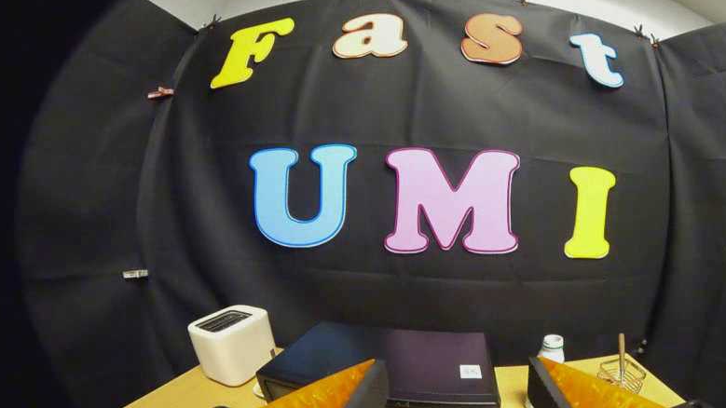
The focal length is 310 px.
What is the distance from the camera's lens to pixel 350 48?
0.87 metres

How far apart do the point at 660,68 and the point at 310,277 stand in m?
1.53

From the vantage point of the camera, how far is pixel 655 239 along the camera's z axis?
654 mm

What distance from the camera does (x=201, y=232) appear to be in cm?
89.5

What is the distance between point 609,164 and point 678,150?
340mm

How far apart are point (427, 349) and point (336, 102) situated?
30.14 inches

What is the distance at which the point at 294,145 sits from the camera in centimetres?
87.0

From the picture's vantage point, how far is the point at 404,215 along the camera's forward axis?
804 millimetres

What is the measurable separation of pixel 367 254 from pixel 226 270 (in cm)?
46.2

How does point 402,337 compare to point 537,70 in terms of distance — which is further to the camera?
point 537,70

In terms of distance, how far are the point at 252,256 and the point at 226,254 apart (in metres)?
0.10

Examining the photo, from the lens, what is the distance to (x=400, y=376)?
0.33 metres

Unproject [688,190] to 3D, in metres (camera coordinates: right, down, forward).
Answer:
(1.038, -0.097, 0.576)

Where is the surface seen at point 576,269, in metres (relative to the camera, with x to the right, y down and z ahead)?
(0.607, 0.214, 0.706)

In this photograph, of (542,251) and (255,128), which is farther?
(255,128)

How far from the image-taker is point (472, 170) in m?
0.78

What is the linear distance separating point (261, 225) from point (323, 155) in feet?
0.95

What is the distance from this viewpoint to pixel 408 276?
79.3cm

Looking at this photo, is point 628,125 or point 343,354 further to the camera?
point 628,125

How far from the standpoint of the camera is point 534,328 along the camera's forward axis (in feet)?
2.34

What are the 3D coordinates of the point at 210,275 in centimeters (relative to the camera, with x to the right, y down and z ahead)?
(-51.7, 23.5, 88.4)
